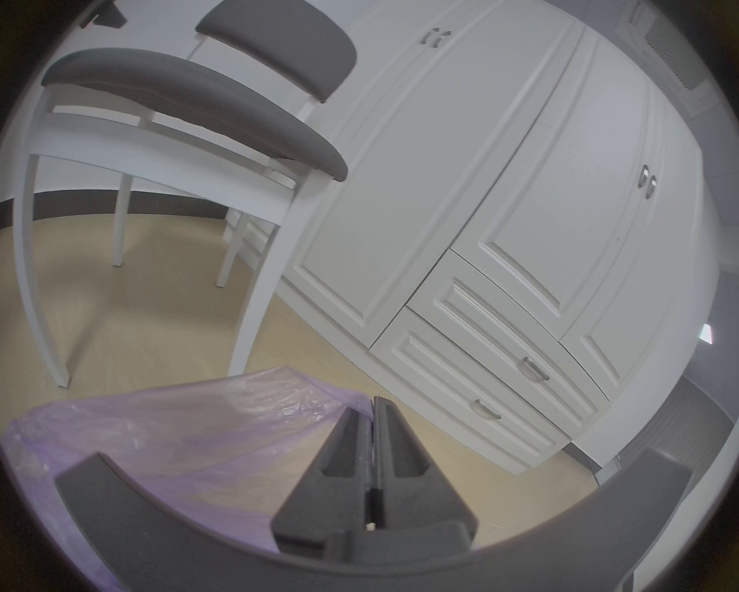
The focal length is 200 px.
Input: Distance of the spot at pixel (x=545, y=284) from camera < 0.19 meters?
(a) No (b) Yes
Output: a
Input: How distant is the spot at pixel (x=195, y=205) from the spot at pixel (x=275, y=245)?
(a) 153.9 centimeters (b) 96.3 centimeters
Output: b
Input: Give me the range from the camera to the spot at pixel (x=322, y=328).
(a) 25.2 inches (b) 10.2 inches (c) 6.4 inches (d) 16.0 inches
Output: a
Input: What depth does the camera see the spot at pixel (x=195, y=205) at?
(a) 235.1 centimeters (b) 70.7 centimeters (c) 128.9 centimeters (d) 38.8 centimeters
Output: b
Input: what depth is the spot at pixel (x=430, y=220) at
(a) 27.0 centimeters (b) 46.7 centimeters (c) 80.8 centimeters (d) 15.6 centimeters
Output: b
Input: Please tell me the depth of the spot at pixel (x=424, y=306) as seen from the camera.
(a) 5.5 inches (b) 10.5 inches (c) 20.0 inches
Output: c
